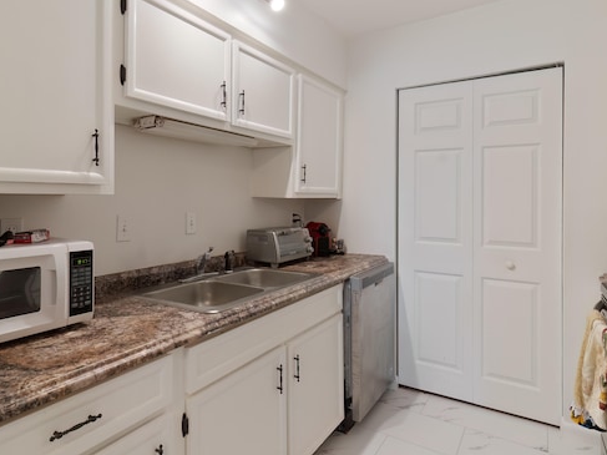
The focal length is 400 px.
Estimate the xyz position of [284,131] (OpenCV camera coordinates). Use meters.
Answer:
(-0.11, -0.55, 2.26)

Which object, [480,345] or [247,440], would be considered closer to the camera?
[247,440]

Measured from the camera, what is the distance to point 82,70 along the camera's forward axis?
1.22 m

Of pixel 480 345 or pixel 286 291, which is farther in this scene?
pixel 480 345

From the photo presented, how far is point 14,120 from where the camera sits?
1057mm

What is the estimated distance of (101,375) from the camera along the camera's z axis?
929mm

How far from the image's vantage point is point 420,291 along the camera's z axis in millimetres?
2786

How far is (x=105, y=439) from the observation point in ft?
3.19

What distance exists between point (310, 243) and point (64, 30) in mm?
1828

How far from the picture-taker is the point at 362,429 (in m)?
2.34

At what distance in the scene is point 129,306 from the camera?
4.81 ft

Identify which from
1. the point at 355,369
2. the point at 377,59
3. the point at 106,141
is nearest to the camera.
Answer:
the point at 106,141

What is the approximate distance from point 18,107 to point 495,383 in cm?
282

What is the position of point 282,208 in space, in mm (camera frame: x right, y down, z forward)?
(-158, -136, 2875)

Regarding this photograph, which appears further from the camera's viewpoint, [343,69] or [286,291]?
[343,69]

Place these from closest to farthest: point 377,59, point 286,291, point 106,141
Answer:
point 106,141 → point 286,291 → point 377,59

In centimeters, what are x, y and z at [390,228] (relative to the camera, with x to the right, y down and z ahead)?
(61, 1, 284)

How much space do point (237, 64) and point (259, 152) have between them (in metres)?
0.73

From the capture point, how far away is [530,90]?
2.41 m

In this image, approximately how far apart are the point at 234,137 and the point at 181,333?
1172 mm

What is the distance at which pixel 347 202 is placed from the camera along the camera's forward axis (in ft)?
9.80

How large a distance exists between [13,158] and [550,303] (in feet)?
8.82

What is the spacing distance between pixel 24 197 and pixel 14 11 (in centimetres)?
62
